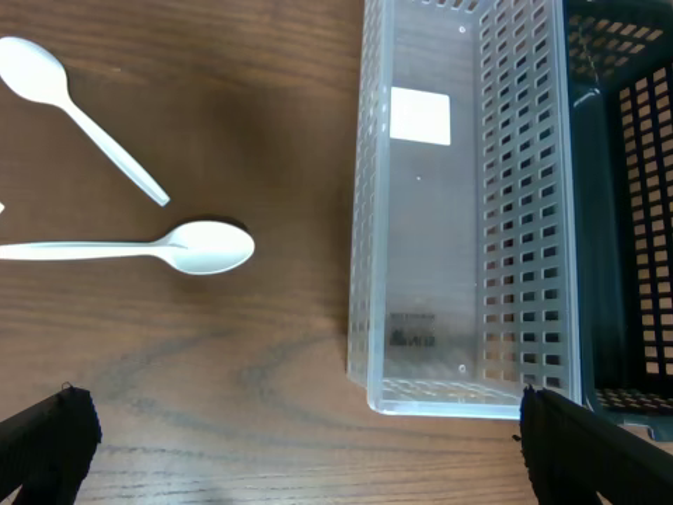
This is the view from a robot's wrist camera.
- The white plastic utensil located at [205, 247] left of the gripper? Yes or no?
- Yes
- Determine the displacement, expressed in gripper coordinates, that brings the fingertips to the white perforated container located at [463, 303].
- 12.4 centimeters to the right; 11.8 centimeters down; 22.9 centimeters forward
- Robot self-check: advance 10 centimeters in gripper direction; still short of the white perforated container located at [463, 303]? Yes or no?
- Yes
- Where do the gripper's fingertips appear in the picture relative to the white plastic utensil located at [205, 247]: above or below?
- Below
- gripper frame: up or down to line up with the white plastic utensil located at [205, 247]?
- Down
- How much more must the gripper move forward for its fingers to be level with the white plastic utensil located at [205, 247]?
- 21.5 centimeters
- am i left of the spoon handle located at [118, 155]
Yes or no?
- No
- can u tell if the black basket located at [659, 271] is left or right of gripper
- Right
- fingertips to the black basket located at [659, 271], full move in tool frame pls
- 27.7 centimeters to the right; 9.5 centimeters down; 23.8 centimeters forward
